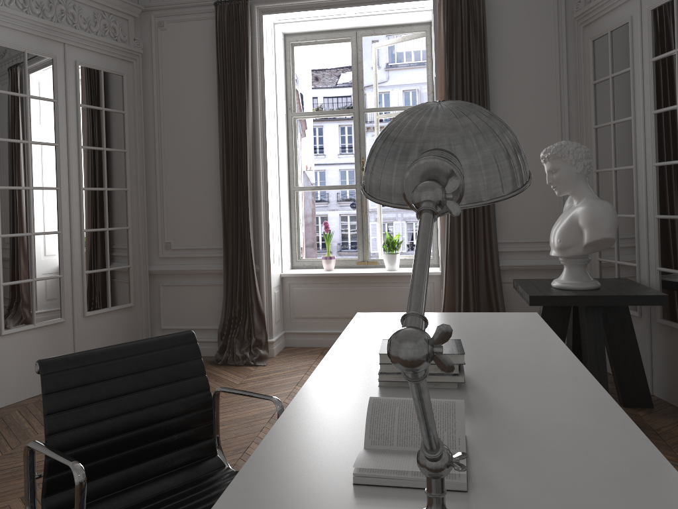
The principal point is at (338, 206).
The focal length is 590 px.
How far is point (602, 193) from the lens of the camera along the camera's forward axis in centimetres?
436

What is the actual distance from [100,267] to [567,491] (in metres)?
4.39

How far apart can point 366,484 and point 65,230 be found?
3.99m

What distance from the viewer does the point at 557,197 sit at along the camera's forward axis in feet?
15.6

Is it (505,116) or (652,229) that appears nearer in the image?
(652,229)

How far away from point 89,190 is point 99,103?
73 centimetres

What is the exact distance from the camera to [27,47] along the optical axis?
4.25m

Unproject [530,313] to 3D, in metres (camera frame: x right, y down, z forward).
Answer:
(0.94, 0.52, 2.86)

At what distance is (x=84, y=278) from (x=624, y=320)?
3914 millimetres

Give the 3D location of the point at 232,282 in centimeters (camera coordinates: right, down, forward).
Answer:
(-93, 66, 510)

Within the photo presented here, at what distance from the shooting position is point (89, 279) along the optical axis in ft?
15.4

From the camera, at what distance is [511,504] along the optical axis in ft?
3.53

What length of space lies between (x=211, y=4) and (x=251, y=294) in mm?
2592

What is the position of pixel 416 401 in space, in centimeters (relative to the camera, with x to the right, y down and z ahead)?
(6, 16, 48)

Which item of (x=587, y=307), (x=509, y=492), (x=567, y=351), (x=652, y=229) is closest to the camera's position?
(x=509, y=492)

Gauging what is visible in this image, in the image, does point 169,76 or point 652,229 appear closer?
point 652,229

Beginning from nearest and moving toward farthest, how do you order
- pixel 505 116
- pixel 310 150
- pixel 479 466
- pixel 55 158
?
pixel 479 466, pixel 55 158, pixel 505 116, pixel 310 150

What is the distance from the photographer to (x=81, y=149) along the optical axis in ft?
15.3

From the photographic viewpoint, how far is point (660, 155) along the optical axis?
3.69 m

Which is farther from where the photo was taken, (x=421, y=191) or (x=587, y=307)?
(x=587, y=307)

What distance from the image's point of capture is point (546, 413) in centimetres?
152

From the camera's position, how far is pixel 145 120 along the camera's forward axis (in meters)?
5.35

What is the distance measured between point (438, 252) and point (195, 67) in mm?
2815
